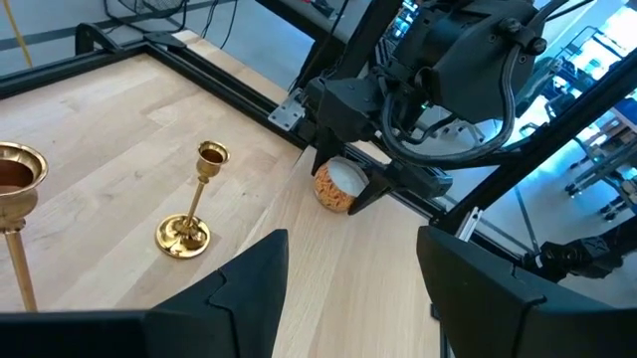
Query: Camera distance of the point at [553, 199] (cm)? Round it. Just the number.
Result: 377
Query: Work out how far the small orange-patterned bowl at [337, 186] is from the camera's viewpoint. Report lengths in cm. Round it. Just the number.
Result: 34
Query: Estimate how far from the lens the point at [493, 271] is. Report lengths in cm. Round it. Just the number.
Result: 7
Query: So how far away from us is the point at [119, 88] in this picture (cm)? Round it. Just the number.
Result: 55
Query: Which of these two is further from the camera: the point at [311, 128], the point at [156, 167]?
Result: point at [311, 128]
